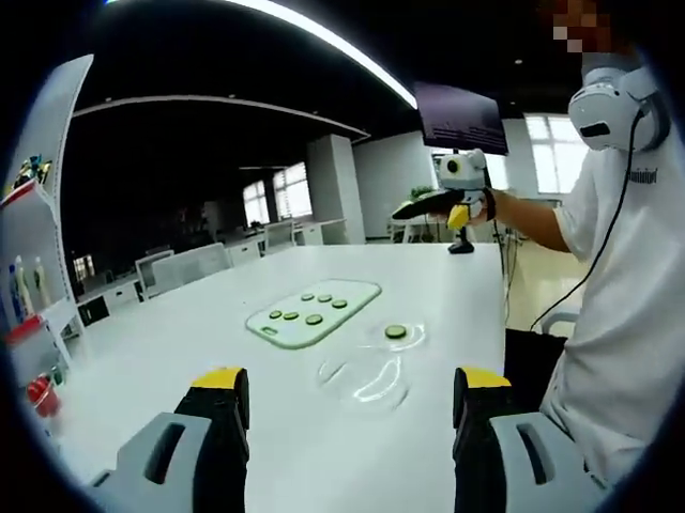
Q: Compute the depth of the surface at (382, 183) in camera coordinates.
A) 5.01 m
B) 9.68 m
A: A)
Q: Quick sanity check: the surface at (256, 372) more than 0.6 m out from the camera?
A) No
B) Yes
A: A)
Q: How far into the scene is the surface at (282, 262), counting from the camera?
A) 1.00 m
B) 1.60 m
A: A)
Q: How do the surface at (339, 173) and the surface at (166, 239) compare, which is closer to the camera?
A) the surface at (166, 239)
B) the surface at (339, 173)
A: A)
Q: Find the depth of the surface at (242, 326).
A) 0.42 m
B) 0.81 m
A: A)
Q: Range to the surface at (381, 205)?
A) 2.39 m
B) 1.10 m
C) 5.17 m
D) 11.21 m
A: C)
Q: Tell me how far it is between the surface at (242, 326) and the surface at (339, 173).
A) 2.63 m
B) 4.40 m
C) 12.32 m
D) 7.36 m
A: B)
